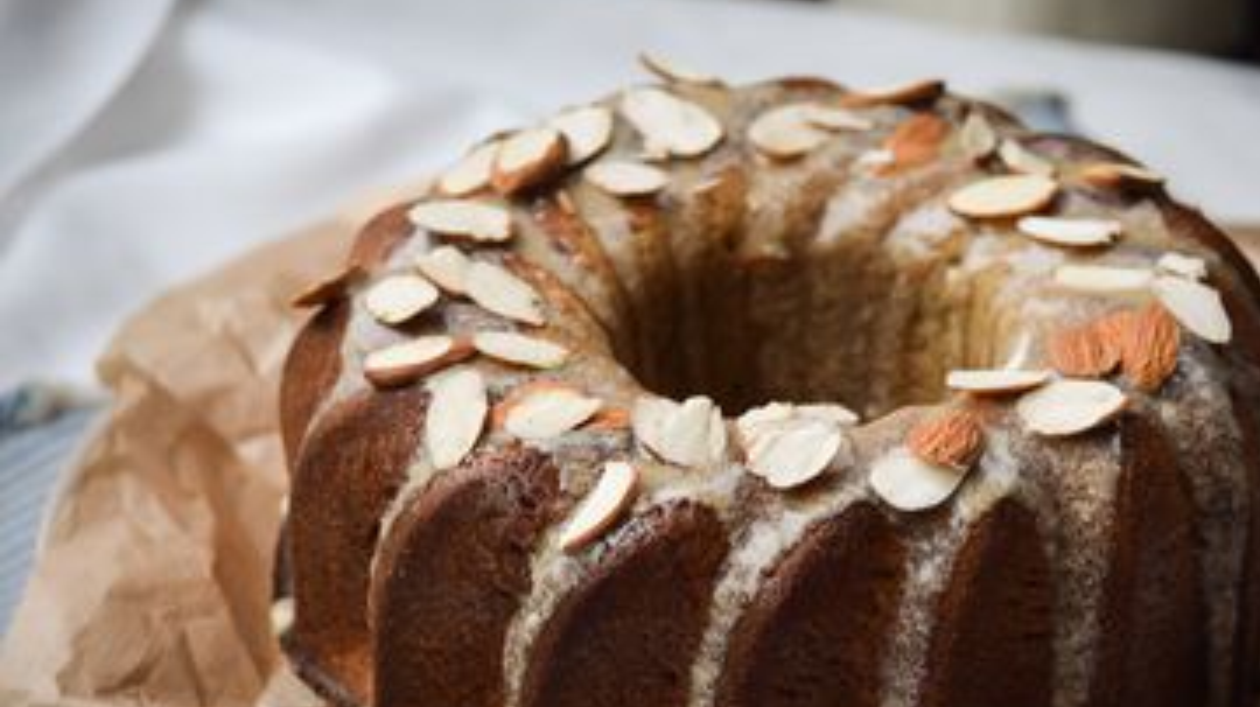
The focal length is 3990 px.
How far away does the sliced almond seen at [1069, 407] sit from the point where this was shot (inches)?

33 inches

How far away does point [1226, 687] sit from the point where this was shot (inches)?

34 inches

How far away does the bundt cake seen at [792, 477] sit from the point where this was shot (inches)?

33 inches

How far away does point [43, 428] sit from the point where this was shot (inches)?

40 inches

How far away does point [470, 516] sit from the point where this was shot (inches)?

33 inches

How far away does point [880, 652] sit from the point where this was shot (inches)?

33 inches

